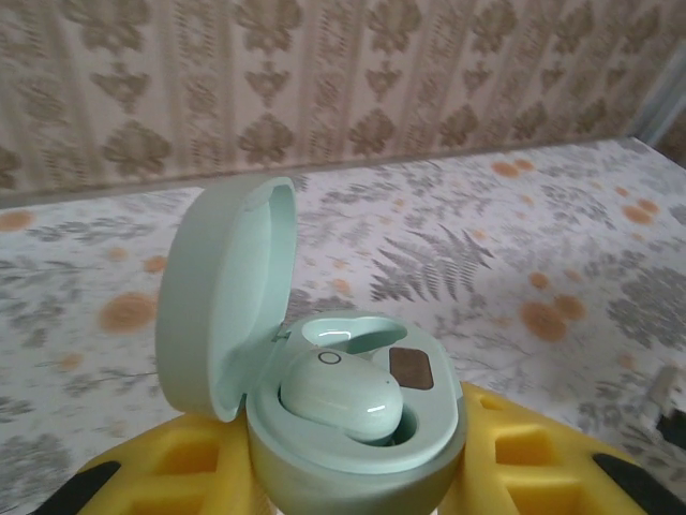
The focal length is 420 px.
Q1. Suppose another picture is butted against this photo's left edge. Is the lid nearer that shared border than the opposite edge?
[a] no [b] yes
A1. b

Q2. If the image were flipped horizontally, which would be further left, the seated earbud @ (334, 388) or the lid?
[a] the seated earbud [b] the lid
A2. a

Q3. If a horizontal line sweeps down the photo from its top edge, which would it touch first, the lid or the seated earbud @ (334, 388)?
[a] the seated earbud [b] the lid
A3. b

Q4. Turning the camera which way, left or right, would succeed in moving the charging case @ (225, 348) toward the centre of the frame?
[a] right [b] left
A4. b

